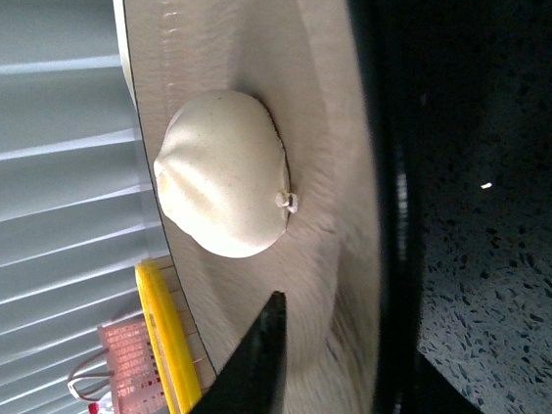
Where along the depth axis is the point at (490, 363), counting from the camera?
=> 3.9 inches
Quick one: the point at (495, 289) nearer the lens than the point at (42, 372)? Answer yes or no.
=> Yes
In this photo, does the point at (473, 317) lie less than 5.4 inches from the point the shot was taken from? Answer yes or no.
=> Yes
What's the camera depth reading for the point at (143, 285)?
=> 11.3 inches
